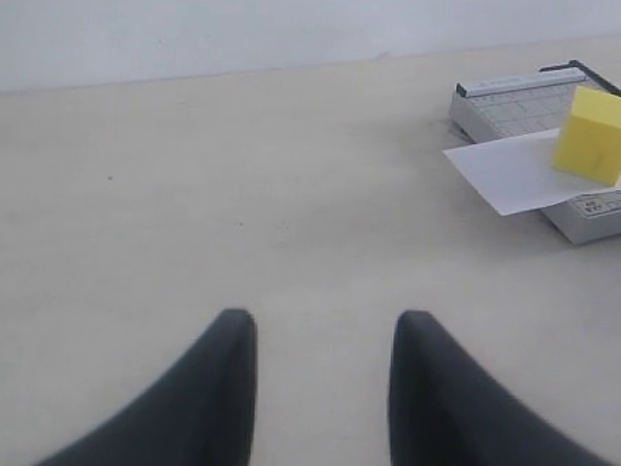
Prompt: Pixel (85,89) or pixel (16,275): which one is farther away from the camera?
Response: Pixel (85,89).

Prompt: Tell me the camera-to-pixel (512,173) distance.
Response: Around 641mm.

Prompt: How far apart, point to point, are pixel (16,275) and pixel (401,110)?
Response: Around 437mm.

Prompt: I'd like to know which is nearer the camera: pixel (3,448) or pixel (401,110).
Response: Pixel (3,448).

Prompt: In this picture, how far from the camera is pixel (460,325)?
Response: Around 547mm.

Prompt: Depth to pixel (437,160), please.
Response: Around 709mm.

